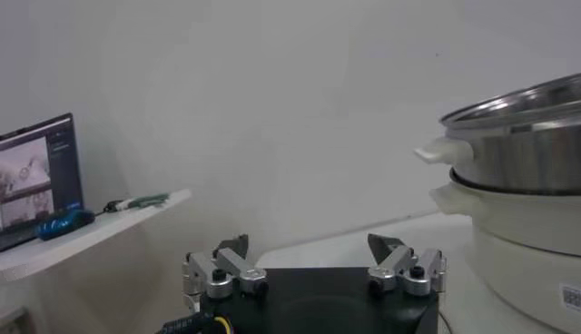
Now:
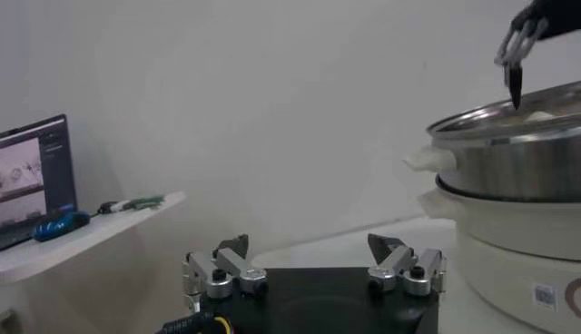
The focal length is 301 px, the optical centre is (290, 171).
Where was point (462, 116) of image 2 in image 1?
[478, 106]
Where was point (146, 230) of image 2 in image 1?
[153, 228]
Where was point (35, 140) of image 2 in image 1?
[43, 139]
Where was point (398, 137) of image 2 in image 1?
[409, 131]
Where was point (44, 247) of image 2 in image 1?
[48, 245]
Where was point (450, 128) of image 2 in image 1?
[466, 118]
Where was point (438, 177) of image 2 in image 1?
[453, 170]
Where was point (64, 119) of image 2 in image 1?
[70, 118]
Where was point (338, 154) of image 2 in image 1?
[346, 150]
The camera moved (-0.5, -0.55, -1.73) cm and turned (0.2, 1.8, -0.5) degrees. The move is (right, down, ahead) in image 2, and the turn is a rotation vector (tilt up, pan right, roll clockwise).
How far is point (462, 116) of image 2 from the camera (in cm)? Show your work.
Same point in image 1: (478, 106)
Lens distortion: small
With the camera's turn undone = (478, 106) rotated by (-0.2, -1.8, 0.5) degrees = (466, 110)
Disparity in y = 110 - 116 = -6 px, too small to triangulate
Estimated depth ≈ 45.5 cm
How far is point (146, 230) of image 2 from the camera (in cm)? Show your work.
Same point in image 1: (153, 228)
Lens distortion: small
With the camera's turn undone = (153, 228) rotated by (-0.2, -1.8, 0.5) degrees = (141, 229)
Disparity in x = 141 - 146 = -5 px, too small to triangulate
Estimated depth ≈ 82.0 cm
